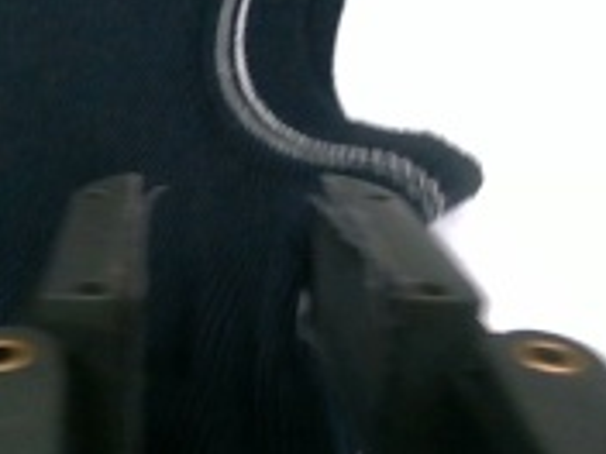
distance from the surface at (377, 225) to the surface at (191, 146), in centimetres? Round it. Answer in a sentence. It's about 8 cm.
What's the camera depth reading for the surface at (600, 314), in centimetres? Round it. Tell me briefly. Estimated at 16 cm.
depth of the surface at (77, 125)
I need it in centimetres. Round it. Tell me briefly. 17 cm from the camera.
Could you estimate how far the surface at (132, 159) is from the camera, in centimetres? Round it. Answer in a sentence. The camera is 16 cm from the surface at (132, 159).
Report the depth value at the surface at (377, 225). I need it in centimetres. Round it. Tell me briefly. Roughly 9 cm.
What depth does the camera see the surface at (191, 146) at, in centimetres? Round it. Tell me briefly. Approximately 17 cm.
depth of the surface at (115, 84)
I need it in centimetres. Round it. Answer in a sentence. That's 18 cm.
